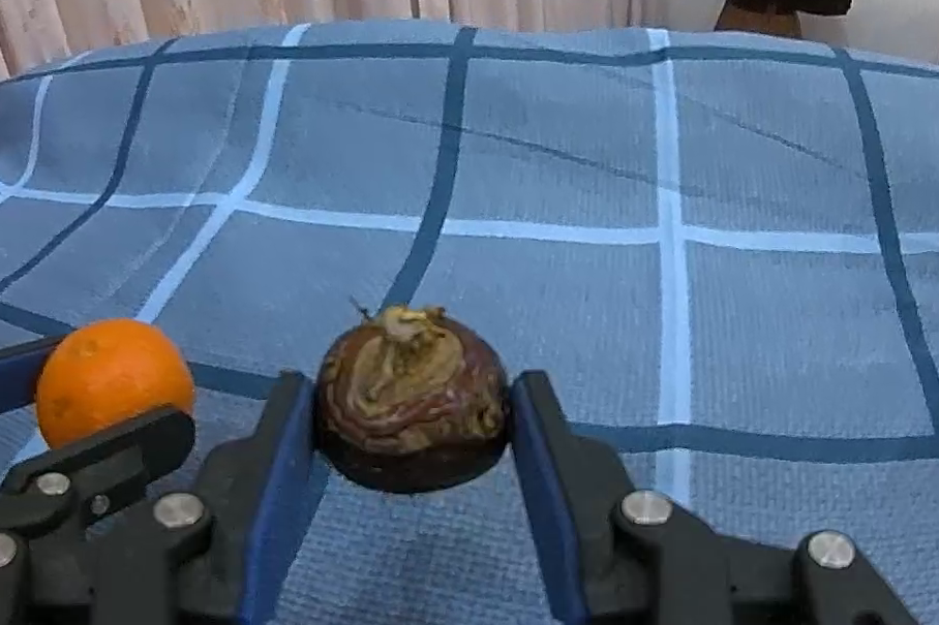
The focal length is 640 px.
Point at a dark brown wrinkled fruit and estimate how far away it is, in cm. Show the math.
Location: (412, 393)
Endpoints: (412, 309), (412, 492)
Size in pixels = 492 − 309 = 183 px
True size ≈ 3.4 cm
Distance = focal length × true size / size in pixels = 640 × 3.4 / 183 = 11.9 cm
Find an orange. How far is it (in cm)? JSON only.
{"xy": [107, 374], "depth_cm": 14.8}
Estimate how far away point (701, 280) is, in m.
0.225
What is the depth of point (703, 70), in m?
0.278
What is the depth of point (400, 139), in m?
0.316
